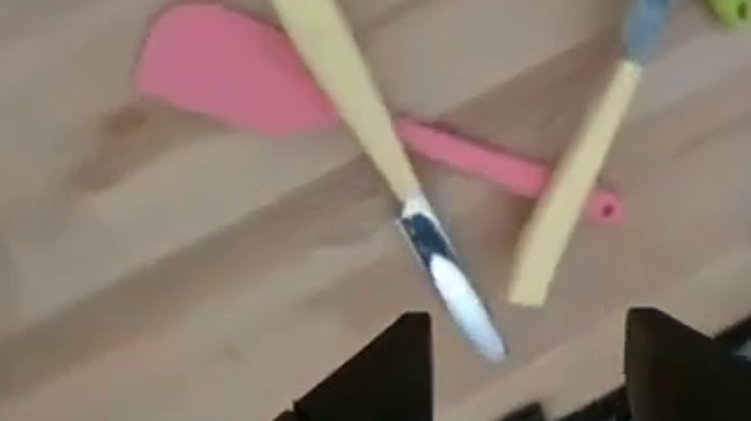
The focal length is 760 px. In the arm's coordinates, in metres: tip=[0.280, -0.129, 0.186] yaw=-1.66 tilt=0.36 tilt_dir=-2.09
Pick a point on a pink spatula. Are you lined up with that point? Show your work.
Pink spatula: pixel (225, 71)
Going straight down, the gripper lands at: (312, 24)
Offset right in the picture ≈ -0.031 m
Offset up in the picture ≈ -0.015 m
Picture right, in the arm's axes = (cos(yaw), sin(yaw)) = (cos(-1.66), sin(-1.66)) = (-0.089, -0.996)
Picture up, in the arm's axes = (-sin(yaw), cos(yaw)) = (0.996, -0.089)
Move = offset right · picture right + offset up · picture up = -0.031 · (-0.089, -0.996) + (-0.015) · (0.996, -0.089) = (-0.012, 0.032) m
New position = tip + move = (0.280, -0.129) + (-0.012, 0.032) = (0.268, -0.097) m
Distance to move = √((-0.012)² + 0.032²) = 0.034 m
Lined up (within 0.02 m)? 0.034 ≥ 0.02, so no
